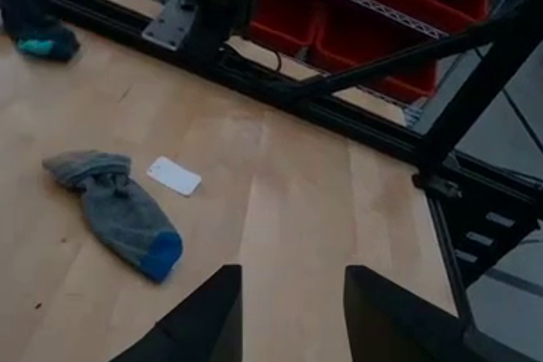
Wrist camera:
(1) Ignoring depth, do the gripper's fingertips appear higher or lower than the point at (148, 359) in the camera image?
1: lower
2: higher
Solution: 2
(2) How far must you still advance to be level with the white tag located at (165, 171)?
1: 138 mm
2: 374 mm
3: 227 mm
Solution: 2
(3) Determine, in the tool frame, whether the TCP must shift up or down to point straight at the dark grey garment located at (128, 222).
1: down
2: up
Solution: 1
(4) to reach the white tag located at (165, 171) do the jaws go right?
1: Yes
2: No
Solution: 2
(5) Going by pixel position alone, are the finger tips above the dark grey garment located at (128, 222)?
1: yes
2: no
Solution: 2
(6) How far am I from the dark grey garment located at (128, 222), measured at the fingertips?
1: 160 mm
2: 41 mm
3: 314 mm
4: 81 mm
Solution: 3
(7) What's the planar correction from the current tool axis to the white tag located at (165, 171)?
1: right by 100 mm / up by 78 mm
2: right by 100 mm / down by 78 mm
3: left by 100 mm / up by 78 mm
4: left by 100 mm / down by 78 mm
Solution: 4
